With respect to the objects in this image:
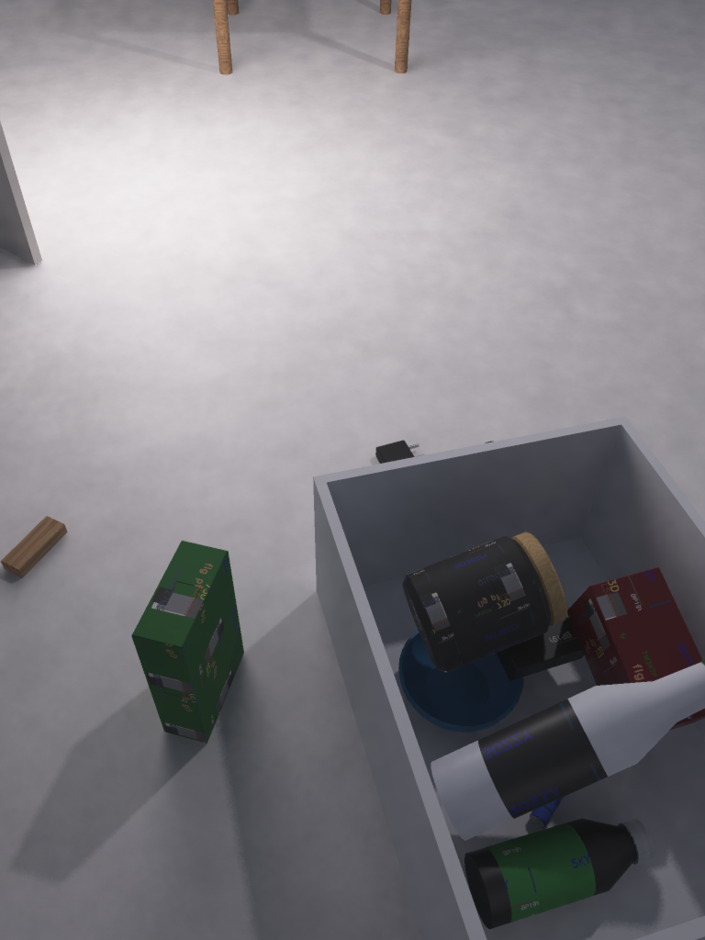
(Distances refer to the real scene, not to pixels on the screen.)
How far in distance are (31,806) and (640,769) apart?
513 mm

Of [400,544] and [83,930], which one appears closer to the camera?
[83,930]

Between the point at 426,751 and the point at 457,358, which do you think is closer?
the point at 426,751

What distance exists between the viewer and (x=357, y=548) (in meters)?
0.77

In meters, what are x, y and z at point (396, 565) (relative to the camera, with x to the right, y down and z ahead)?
(0.044, 0.095, 0.803)

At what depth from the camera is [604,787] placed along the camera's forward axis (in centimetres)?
67.7

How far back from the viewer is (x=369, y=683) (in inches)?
24.02

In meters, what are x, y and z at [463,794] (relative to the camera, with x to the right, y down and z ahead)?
(0.080, 0.235, 0.580)

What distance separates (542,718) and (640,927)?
7.04 inches

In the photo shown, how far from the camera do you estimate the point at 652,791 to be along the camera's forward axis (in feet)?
2.21

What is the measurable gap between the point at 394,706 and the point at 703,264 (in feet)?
3.25

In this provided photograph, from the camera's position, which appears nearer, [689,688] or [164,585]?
[689,688]

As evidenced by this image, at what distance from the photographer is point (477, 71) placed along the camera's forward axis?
1764 mm

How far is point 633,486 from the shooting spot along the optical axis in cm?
74.0

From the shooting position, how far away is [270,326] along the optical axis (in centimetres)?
111.6

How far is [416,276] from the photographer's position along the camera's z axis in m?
1.21

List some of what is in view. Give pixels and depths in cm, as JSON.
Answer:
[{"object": "box", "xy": [633, 632], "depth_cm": 63.4}, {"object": "bowl", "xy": [457, 690], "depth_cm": 73.2}]

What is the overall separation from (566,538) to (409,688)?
0.841 ft
